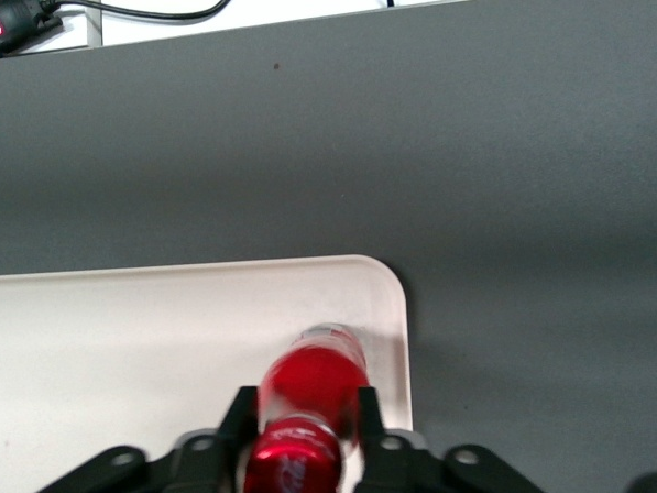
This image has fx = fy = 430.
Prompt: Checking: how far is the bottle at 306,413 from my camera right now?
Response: ~130 mm.

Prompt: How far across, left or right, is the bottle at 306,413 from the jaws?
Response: Right 3 mm.

